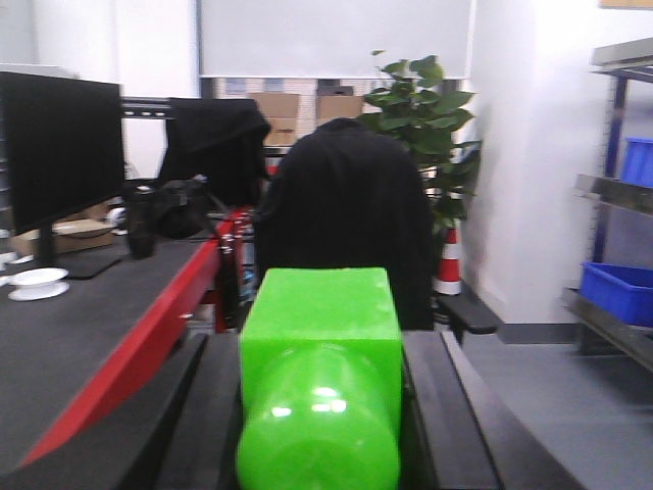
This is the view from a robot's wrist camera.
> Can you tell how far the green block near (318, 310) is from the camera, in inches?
4 inches, roughly.
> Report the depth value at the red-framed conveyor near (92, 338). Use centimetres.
Depth: 89 centimetres.
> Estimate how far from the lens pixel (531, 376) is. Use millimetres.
Close to 2240 millimetres.
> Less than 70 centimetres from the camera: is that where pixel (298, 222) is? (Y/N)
N
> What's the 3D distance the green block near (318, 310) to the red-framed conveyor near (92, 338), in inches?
It's about 35 inches.
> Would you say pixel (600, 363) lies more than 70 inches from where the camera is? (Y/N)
Y
